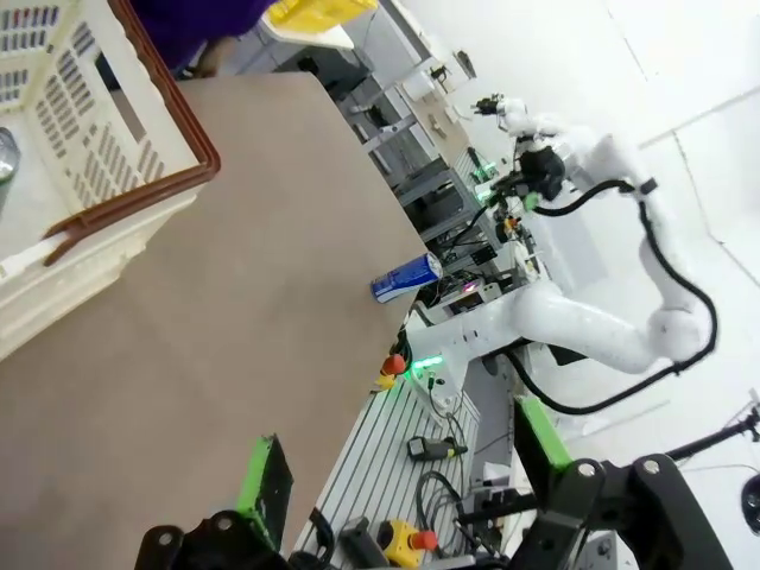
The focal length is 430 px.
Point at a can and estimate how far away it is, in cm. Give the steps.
Position in the image: (406, 277)
Edges: (372, 296), (439, 262)
Size in the image = √((439 − 372)² + (296 − 262)²) = 75 px
Real size ≈ 14.0 cm
Distance = focal length × real size ÷ size in the image = 430 × 14.0 ÷ 75 = 80.3 cm
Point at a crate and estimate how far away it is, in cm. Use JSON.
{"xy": [108, 143], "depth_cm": 30.5}
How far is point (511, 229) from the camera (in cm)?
271.6
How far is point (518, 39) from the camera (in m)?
3.52
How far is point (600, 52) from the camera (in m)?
3.33
